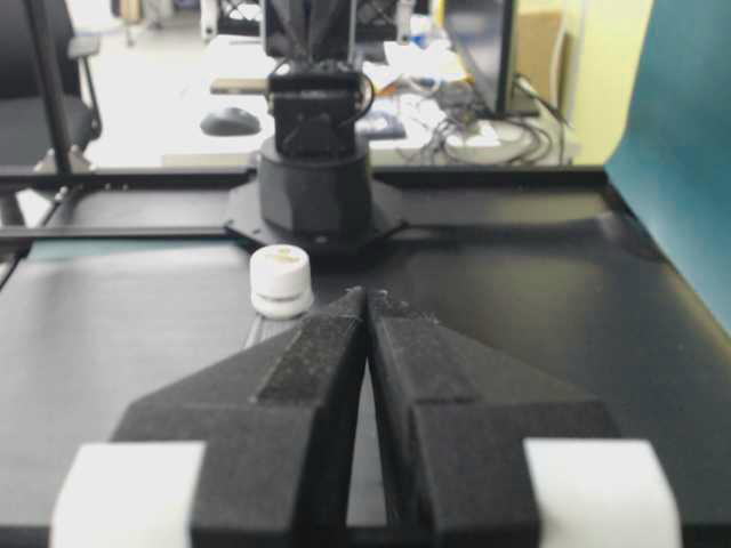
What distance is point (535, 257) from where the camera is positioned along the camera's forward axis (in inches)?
31.14

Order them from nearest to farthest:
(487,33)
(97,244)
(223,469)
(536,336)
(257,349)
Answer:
1. (223,469)
2. (257,349)
3. (536,336)
4. (97,244)
5. (487,33)

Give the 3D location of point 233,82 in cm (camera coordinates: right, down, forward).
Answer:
(-23.9, -38.0, 139.1)

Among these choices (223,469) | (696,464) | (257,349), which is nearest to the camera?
(223,469)

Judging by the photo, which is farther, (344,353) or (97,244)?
(97,244)

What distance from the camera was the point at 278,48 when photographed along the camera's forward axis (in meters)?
0.706

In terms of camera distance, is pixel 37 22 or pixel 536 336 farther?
pixel 37 22

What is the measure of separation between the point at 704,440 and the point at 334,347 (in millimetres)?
516

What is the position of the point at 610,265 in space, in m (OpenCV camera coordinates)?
(0.261, -0.021, 0.777)

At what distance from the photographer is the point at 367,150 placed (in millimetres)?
764

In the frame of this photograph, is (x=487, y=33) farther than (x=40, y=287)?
Yes

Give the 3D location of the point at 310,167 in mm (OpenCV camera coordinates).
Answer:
(-50, -116, 730)

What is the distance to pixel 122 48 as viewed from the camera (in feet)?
13.971

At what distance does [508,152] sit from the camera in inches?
43.75

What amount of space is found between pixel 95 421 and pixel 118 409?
2.0cm

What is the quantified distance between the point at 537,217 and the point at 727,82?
0.852 ft

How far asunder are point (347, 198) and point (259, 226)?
10.2 centimetres

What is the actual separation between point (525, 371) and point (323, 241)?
668mm

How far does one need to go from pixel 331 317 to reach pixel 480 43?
1.196 metres

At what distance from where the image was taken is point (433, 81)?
56.28 inches

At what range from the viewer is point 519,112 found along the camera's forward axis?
126.3 cm

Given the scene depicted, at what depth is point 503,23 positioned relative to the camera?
108.5 centimetres

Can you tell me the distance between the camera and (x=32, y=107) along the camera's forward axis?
2.025 metres
